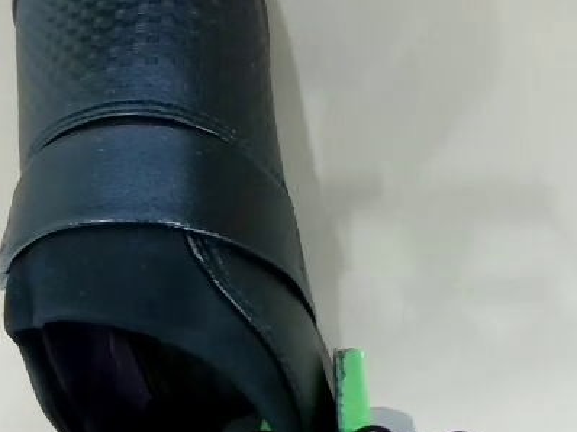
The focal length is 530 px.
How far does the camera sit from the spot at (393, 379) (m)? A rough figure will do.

0.20 metres

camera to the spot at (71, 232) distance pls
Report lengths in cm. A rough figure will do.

9 centimetres

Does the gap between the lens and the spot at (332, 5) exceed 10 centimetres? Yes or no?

yes

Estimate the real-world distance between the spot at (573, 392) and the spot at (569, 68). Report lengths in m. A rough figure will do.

0.13 metres

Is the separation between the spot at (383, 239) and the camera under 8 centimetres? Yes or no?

no

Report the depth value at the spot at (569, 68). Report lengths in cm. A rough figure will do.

16 centimetres

